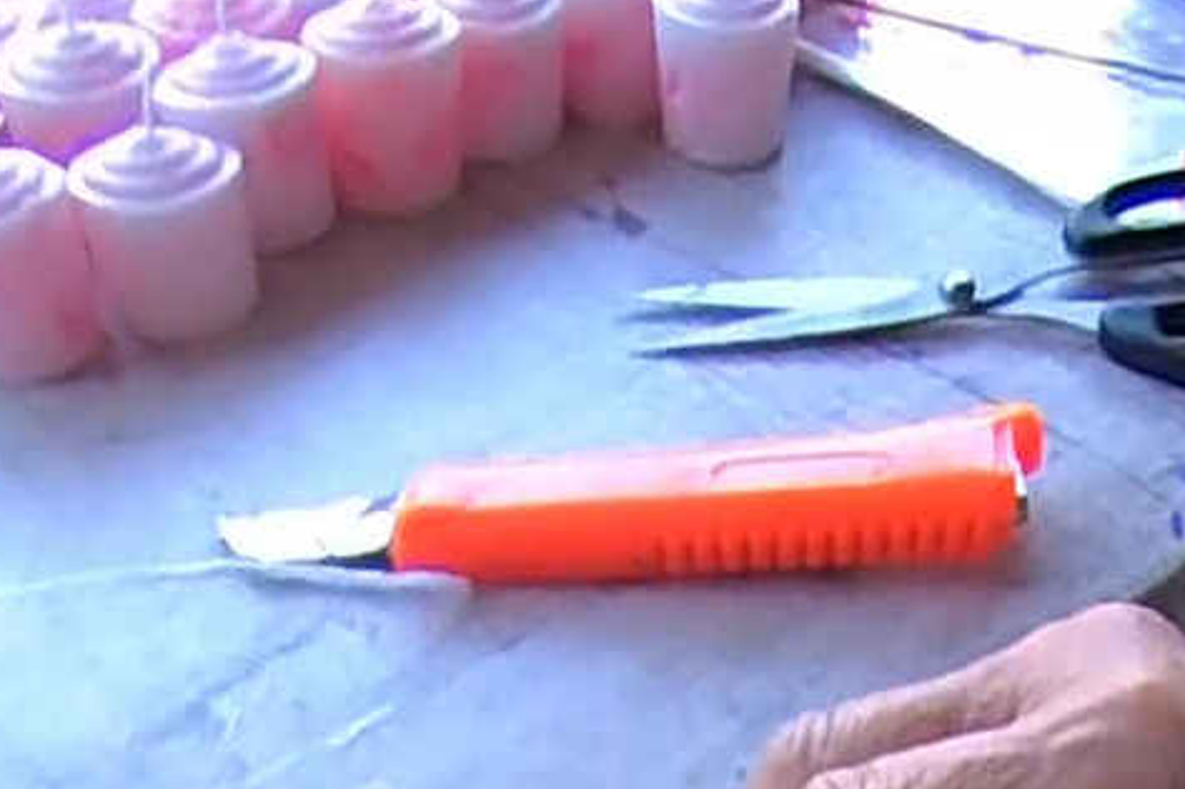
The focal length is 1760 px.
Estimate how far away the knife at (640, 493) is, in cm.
35.6
